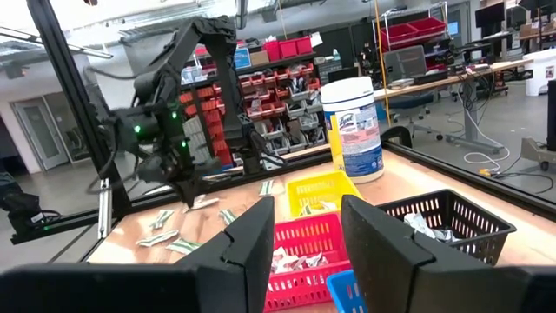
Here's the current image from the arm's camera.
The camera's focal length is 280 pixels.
distance gripper fingertips→the small yellow plastic tray at (323, 187), in centimetres?
Answer:
42.8
